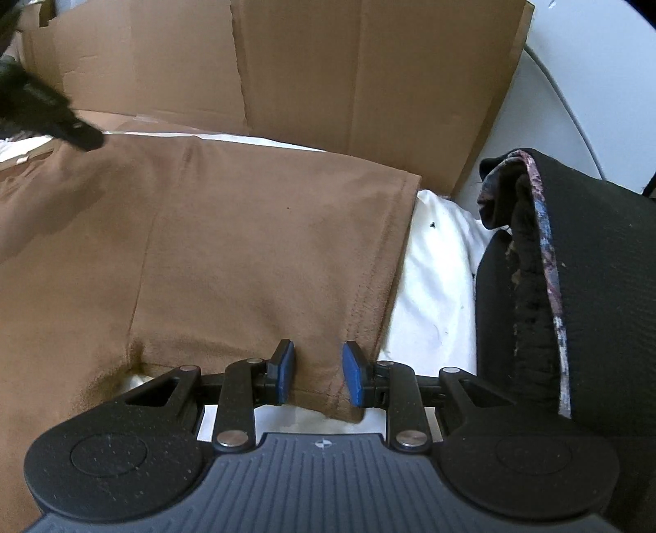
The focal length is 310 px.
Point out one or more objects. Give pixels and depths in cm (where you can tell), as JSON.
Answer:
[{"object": "brown garment", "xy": [204, 254], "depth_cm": 16.2}, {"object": "black chair", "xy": [595, 287]}, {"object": "white sheet", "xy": [435, 279], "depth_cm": 18.9}]

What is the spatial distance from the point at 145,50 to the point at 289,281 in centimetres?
36.1

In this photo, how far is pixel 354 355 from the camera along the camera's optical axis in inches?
4.59

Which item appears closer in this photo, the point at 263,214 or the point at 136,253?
the point at 136,253

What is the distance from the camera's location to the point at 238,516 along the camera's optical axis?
3.6 cm

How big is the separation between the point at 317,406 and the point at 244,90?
0.902 ft

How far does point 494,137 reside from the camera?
0.193m

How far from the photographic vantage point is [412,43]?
15.5 centimetres

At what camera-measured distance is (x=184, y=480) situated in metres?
0.041

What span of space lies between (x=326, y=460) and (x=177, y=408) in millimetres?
38

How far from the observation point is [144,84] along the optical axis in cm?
27.9

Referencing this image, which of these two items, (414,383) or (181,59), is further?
(181,59)

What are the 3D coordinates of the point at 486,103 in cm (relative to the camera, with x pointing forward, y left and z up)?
(16.6, -10.9, 12.4)

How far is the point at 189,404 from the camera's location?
0.231 feet

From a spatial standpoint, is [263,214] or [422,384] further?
[263,214]

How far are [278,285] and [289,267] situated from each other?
0.041 ft

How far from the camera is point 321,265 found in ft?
0.565

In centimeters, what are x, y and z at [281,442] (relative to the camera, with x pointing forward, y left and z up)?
(5.6, 1.0, -3.3)
